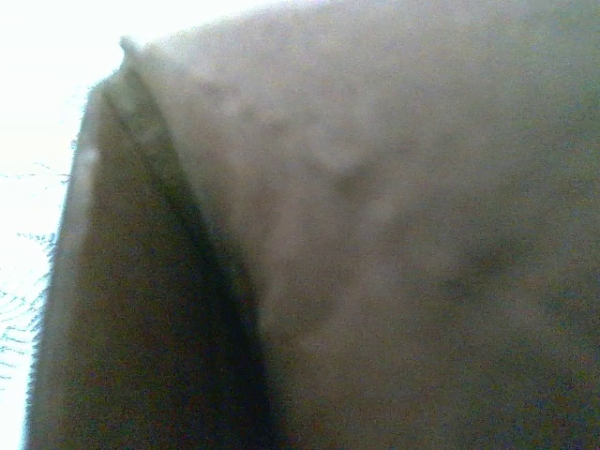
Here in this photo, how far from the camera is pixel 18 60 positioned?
0.264 metres

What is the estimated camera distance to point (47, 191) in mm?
203

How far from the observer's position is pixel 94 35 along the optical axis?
0.273 metres

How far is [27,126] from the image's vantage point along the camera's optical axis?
22.9 cm

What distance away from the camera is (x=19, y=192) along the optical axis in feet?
0.669

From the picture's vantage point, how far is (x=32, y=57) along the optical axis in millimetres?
264

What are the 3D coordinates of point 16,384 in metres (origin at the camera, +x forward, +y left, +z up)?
(0.154, 0.122, -0.068)

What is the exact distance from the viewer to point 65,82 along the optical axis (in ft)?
0.813

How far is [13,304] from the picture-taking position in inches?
6.75

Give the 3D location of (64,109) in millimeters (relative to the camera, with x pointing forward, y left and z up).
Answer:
(235, 156, 76)

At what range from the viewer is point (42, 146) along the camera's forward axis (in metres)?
0.220
